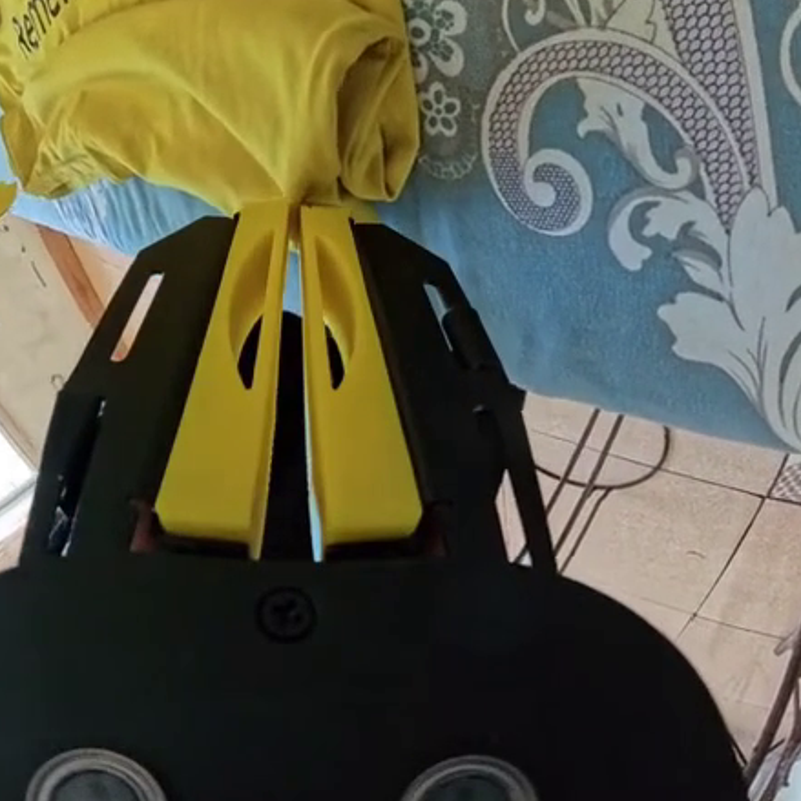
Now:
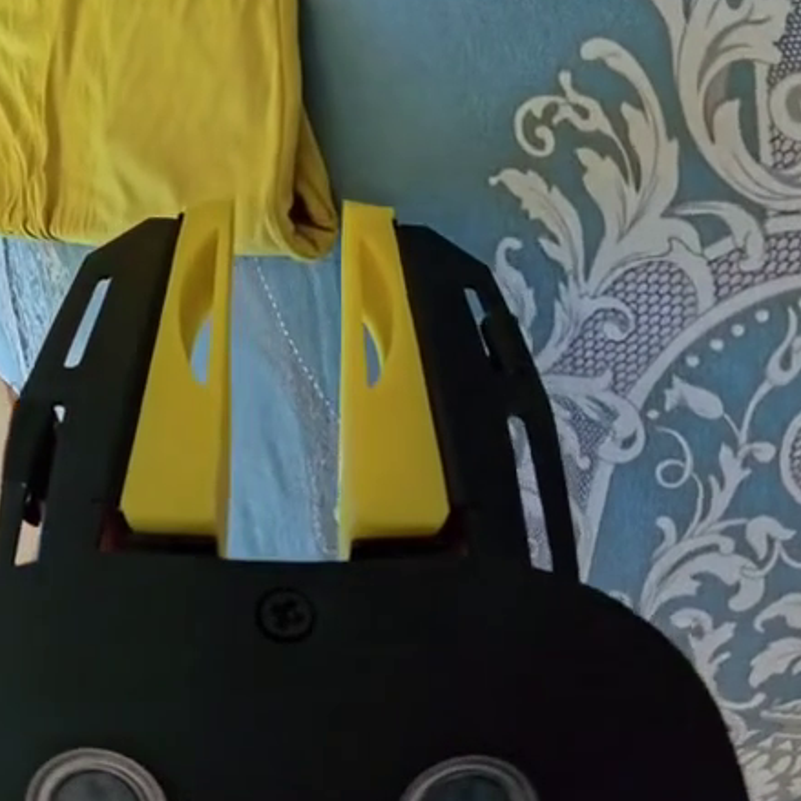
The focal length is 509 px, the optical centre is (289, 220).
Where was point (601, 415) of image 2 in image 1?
out of view
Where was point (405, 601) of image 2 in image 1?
on the gripper
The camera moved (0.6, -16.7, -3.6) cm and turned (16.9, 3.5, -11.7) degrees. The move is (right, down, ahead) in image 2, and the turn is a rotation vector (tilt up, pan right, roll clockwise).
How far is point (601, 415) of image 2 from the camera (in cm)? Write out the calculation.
Match in image 1: out of view, so can't triangulate
Estimated depth ≈ 14.9 cm
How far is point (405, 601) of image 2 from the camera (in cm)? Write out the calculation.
Match in image 1: it moves with the camera, so can't triangulate
Estimated depth ≈ 4.5 cm
